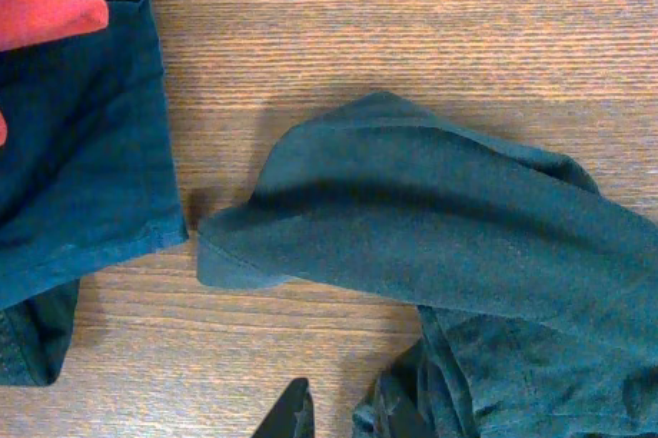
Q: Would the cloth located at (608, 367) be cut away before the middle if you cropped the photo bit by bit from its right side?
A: Yes.
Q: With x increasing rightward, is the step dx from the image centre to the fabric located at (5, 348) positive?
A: No.
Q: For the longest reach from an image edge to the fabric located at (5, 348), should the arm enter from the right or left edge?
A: Right.
